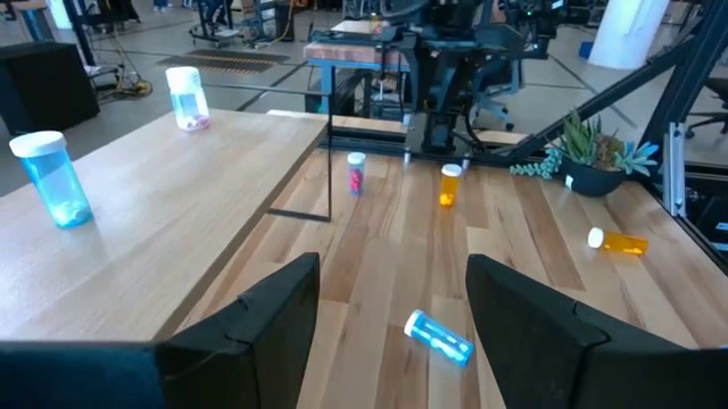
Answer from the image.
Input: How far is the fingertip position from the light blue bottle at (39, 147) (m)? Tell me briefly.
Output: From the fingertips, the distance to the light blue bottle at (39, 147) comes to 0.247 meters.
